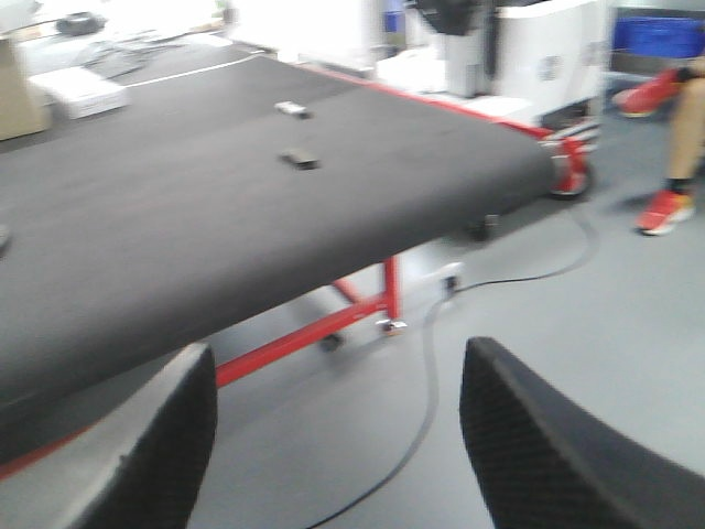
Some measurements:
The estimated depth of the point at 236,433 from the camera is 1.61 meters.
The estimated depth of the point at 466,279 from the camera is 2.21 meters.
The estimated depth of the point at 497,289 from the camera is 2.12 meters.
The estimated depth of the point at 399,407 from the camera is 1.67 meters.
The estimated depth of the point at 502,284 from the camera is 2.15 meters.
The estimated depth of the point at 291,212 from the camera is 0.75 meters.
